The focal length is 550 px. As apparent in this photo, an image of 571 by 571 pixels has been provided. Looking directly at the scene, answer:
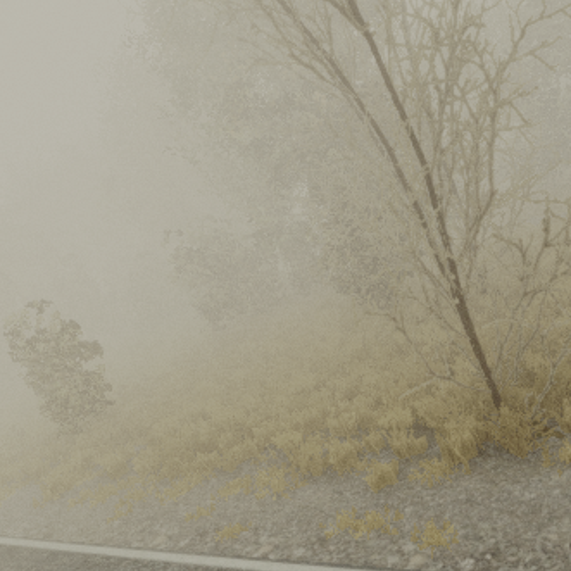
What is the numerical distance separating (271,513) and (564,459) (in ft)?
12.3

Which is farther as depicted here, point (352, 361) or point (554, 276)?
point (352, 361)

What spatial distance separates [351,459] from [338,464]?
0.61ft

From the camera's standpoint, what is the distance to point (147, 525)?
8268 millimetres

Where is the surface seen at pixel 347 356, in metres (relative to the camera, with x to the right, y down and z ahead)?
(1.50, 1.76, 13.17)

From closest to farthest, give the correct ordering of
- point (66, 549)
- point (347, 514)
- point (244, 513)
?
1. point (347, 514)
2. point (244, 513)
3. point (66, 549)

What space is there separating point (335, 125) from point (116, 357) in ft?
51.0

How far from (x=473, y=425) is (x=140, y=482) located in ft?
20.5

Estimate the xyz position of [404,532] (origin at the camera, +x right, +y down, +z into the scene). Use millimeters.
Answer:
(1305, 2720, 5825)

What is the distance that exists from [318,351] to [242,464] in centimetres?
441

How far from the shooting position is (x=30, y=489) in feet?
40.1

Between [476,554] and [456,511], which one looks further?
[456,511]

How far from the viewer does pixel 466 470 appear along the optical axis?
6491 mm

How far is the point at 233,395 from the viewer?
12834 millimetres

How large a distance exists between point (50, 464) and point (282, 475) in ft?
26.4

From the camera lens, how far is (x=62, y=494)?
36.4 feet

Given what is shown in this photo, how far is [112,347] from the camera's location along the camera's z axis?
3262 cm

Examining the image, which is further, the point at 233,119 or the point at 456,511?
the point at 233,119

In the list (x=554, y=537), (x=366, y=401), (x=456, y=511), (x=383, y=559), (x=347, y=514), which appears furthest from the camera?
(x=366, y=401)

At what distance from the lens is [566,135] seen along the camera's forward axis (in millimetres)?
24691
